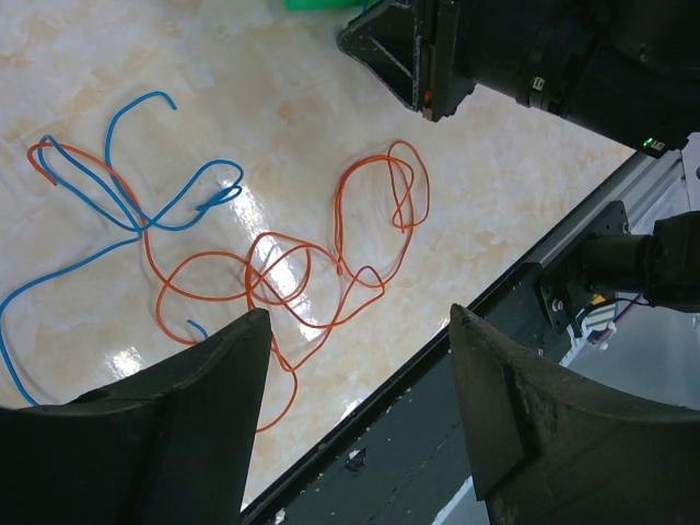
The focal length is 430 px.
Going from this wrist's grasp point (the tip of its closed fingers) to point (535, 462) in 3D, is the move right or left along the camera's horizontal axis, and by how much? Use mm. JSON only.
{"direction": "right", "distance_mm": 31}

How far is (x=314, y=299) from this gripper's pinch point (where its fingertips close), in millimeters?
147

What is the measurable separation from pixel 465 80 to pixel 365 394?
8.83 inches

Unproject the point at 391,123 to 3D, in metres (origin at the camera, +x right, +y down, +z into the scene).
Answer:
(0.027, -0.107, 0.325)

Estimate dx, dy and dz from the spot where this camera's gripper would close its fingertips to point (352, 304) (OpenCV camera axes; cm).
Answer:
(-0.3, 1.1, 16.3)

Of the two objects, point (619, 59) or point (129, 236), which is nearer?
point (619, 59)

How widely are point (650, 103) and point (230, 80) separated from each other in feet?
0.71

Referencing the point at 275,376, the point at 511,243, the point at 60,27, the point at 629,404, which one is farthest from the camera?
the point at 511,243

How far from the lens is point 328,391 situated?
303mm

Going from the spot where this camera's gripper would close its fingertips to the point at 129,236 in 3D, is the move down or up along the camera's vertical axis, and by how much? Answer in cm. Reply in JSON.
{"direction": "up", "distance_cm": 3.3}

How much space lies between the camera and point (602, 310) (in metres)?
0.50

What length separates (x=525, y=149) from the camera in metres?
0.42

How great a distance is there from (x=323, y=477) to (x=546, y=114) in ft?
1.32

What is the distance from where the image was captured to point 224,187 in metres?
0.26

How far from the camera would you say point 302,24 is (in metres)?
0.28

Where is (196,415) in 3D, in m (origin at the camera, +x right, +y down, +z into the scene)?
(-0.031, 0.030, 0.084)

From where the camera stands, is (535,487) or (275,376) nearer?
(535,487)

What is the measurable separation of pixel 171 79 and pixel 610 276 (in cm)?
43.8

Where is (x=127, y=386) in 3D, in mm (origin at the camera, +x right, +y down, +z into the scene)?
(-43, 23, 80)

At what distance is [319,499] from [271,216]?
0.20m

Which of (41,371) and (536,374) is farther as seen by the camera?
(41,371)

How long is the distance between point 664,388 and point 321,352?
1.945 feet

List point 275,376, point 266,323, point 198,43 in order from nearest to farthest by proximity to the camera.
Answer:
point 266,323, point 198,43, point 275,376

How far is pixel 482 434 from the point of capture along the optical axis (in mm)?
108

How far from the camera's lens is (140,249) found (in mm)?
231

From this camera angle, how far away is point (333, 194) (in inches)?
11.76

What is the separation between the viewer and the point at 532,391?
78 millimetres
